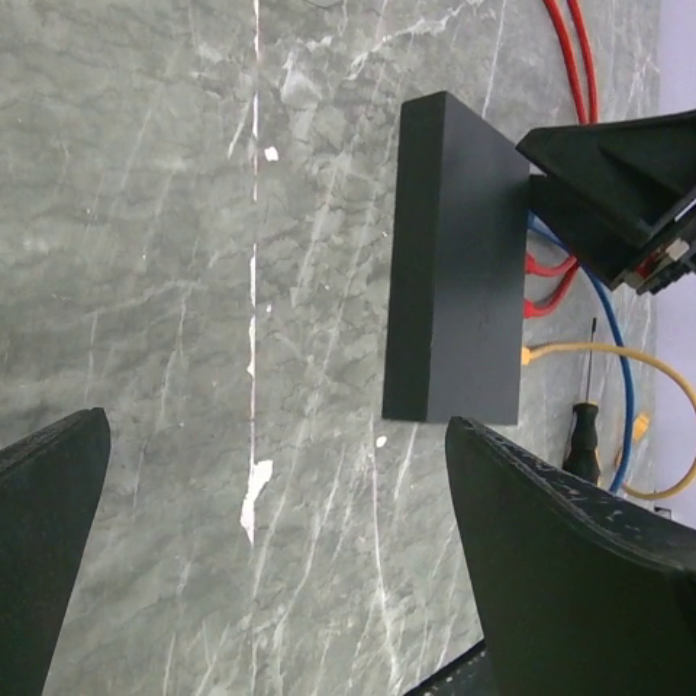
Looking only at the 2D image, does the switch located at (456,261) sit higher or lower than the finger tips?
higher
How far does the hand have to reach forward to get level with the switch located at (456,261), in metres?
0.146 m
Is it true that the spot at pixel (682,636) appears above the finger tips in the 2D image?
no
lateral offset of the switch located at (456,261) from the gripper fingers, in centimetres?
right: 8.0 cm
